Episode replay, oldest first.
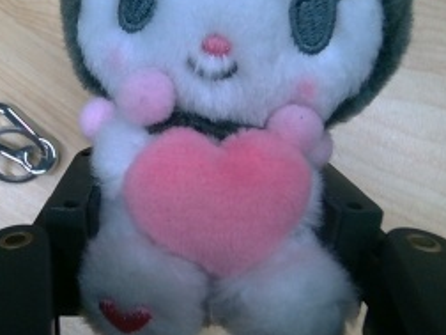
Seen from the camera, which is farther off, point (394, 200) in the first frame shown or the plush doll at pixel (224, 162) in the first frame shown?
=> point (394, 200) in the first frame shown
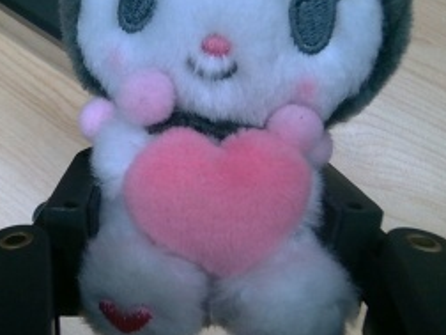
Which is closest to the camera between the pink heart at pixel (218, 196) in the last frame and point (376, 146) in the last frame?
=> pink heart at pixel (218, 196) in the last frame
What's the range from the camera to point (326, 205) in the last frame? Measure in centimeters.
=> 8.5
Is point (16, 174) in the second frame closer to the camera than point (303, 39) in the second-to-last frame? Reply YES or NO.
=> NO.
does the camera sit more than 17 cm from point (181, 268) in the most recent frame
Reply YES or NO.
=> NO.
